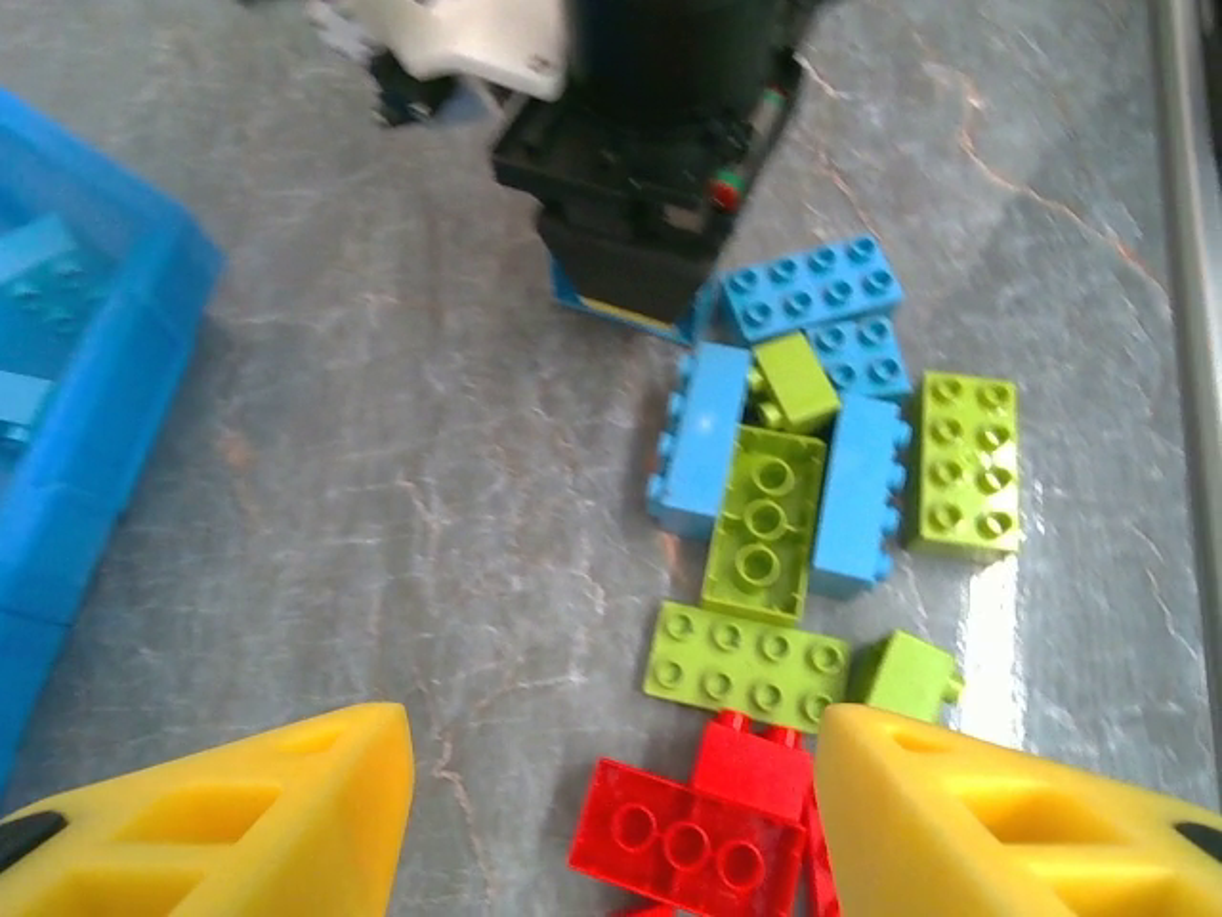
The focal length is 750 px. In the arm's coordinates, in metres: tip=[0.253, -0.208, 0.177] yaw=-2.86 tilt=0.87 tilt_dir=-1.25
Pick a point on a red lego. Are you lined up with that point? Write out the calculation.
Red lego: pixel (694, 851)
Where the gripper would land if it went straight down: (639, 768)
Offset right in the image: about 0.015 m
Offset up in the image: about -0.023 m
Image right, in the arm's axes = (cos(yaw), sin(yaw)) = (cos(-2.86), sin(-2.86)) = (-0.961, -0.278)
Image up, in the arm's axes = (-sin(yaw), cos(yaw)) = (0.278, -0.961)
Move = offset right * image right + offset up * image up = 0.015 * (-0.961, -0.278) + (-0.023) * (0.278, -0.961) = (-0.021, 0.018) m
New position = tip + move = (0.253, -0.208) + (-0.021, 0.018) = (0.232, -0.190) m
Length of the move = sqrt((-0.021)^2 + 0.018^2) = 0.028 m
Lined up (within 0.02 m)? 0.028 >= 0.02, so no
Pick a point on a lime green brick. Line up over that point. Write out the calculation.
Lime green brick: pixel (770, 673)
Where the gripper would land if it went straight down: (639, 768)
Offset right in the image: about 0.043 m
Offset up in the image: about 0.028 m
Image right, in the arm's axes = (cos(yaw), sin(yaw)) = (cos(-2.86), sin(-2.86)) = (-0.961, -0.278)
Image up, in the arm's axes = (-sin(yaw), cos(yaw)) = (0.278, -0.961)
Move = offset right * image right + offset up * image up = 0.043 * (-0.961, -0.278) + 0.028 * (0.278, -0.961) = (-0.034, -0.039) m
New position = tip + move = (0.253, -0.208) + (-0.034, -0.039) = (0.219, -0.247) m
Length of the move = sqrt((-0.034)^2 + (-0.039)^2) = 0.052 m
Lined up before the move (within 0.02 m)? 0.052 >= 0.02, so no
